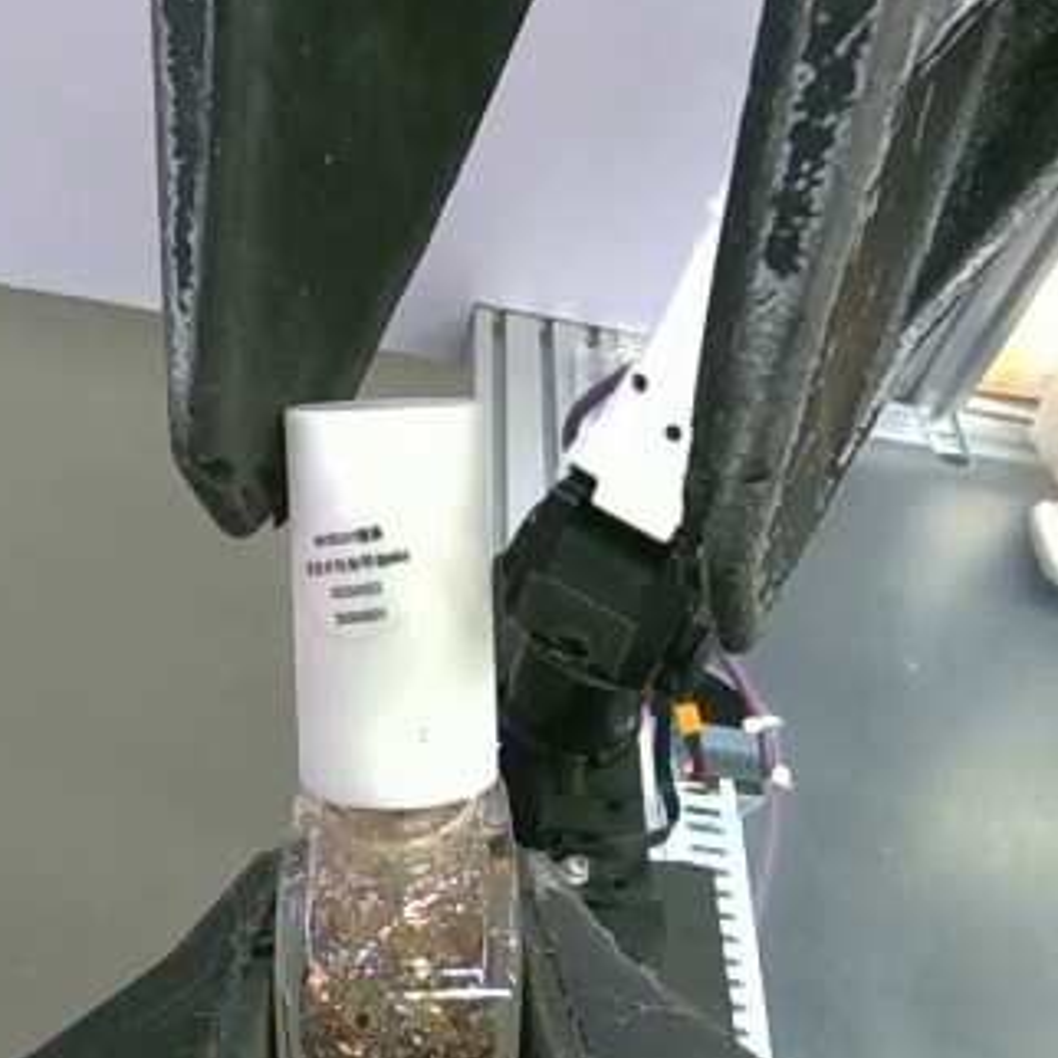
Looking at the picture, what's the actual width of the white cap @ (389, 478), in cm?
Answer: 1.5 centimeters
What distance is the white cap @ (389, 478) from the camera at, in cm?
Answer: 9.4 centimeters
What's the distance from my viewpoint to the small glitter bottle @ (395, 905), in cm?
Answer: 10.3 centimeters
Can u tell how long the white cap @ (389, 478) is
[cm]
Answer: 3.1 centimeters
